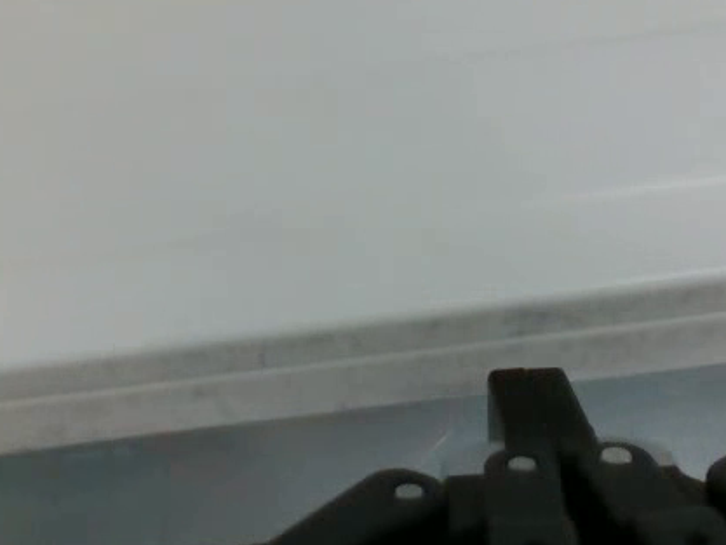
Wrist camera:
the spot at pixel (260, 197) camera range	20.1 centimetres
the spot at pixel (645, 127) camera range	20.3 centimetres
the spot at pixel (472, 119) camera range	20.6 centimetres
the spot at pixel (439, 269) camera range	19.4 centimetres
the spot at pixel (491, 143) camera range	20.4 centimetres
